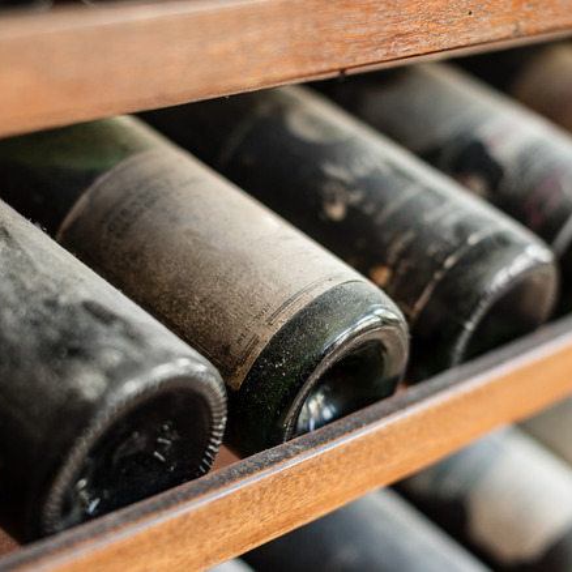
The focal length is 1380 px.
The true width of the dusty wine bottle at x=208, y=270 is 6.0 cm.
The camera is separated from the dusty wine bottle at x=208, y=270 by 53.6 cm.
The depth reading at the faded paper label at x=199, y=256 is 53.8 cm.
